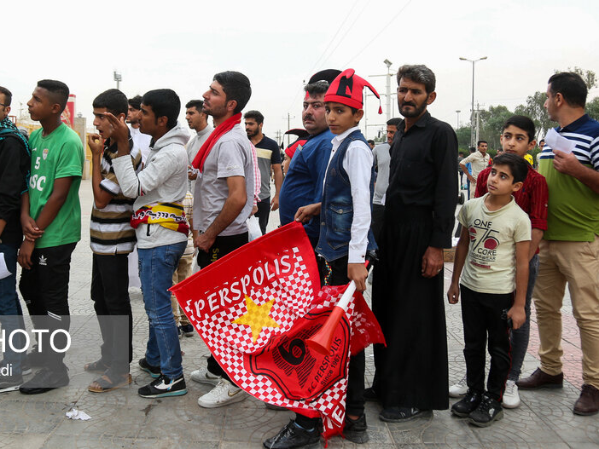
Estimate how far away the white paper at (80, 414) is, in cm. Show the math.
Opposite edges: (65, 415), (91, 417)
Physical size ≈ 15.1 cm
Apparent size = √((91 - 65)² + (417 - 415)²) = 26 px
Focal length ≈ 570 px
Depth = focal length · physical size / apparent size = 570 · 15.1 / 26 = 331.0 cm
